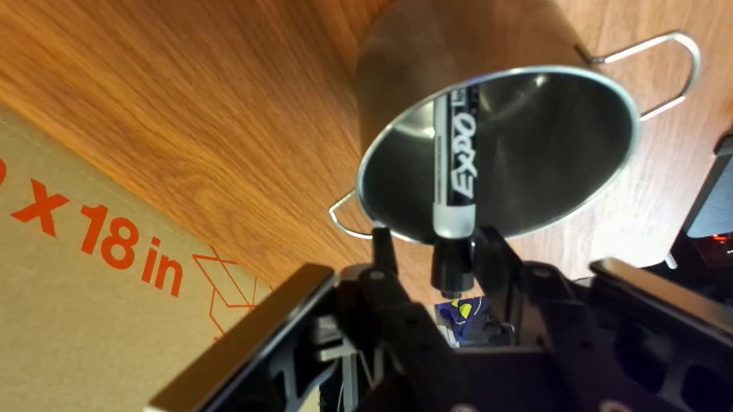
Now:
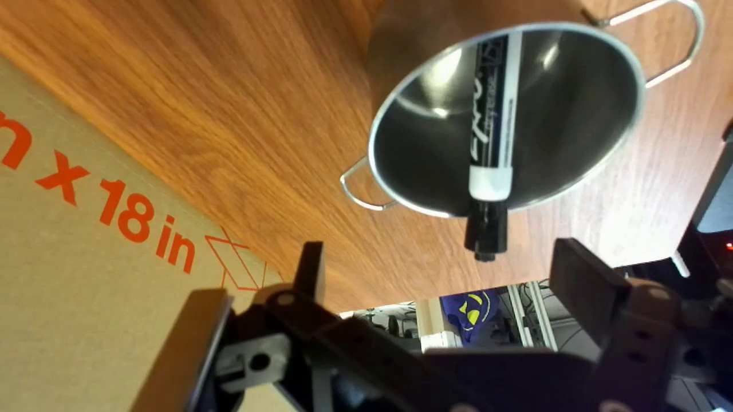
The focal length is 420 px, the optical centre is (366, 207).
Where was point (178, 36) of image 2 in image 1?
[158, 62]
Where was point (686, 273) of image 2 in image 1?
[674, 266]
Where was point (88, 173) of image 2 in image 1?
[68, 200]
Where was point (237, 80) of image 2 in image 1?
[221, 105]
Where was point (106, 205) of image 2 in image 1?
[88, 232]
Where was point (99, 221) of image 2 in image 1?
[81, 250]
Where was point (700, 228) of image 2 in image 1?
[689, 233]
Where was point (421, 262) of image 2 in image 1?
[413, 273]
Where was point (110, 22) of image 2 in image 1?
[84, 48]
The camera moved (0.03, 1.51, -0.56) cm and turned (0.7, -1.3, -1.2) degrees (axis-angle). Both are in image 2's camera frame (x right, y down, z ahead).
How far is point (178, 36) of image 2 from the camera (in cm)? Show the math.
In image 1: (158, 62)
Lens distortion: small
Without the rotation = (158, 62) rotated by (-0.7, 1.3, 1.2) degrees = (174, 65)
Shift in y = 65 - 36 = 29 px
Pixels from centre = 65 - 207 = -142 px
Depth = (focal length * move down - pixels from centre * move ahead) / shift = (420 * 1.51 - (-142) * (-0.56)) / 29 = (634.2 - 79.52) / 29 = 554.68 / 29 = 19.1 cm
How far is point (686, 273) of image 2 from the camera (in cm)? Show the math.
In image 1: (674, 266)
Lens distortion: small
Without the rotation = (674, 266) rotated by (-0.7, 1.3, 1.2) degrees = (688, 279)
Shift in y = 279 - 273 = 6 px, too small to triangulate
Estimated depth: about 116.9 cm
